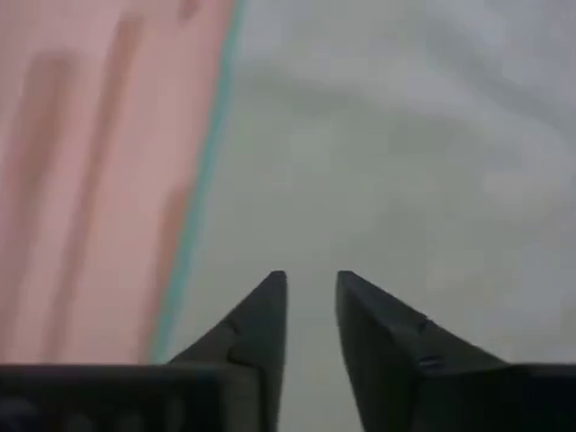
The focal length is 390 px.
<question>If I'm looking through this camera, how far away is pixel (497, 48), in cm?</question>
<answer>It's about 20.8 cm away.</answer>
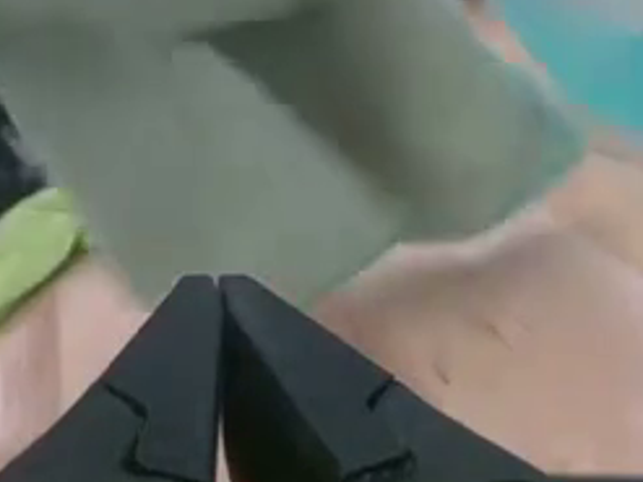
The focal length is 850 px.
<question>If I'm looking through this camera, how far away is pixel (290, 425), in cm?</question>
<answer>It's about 7.6 cm away.</answer>
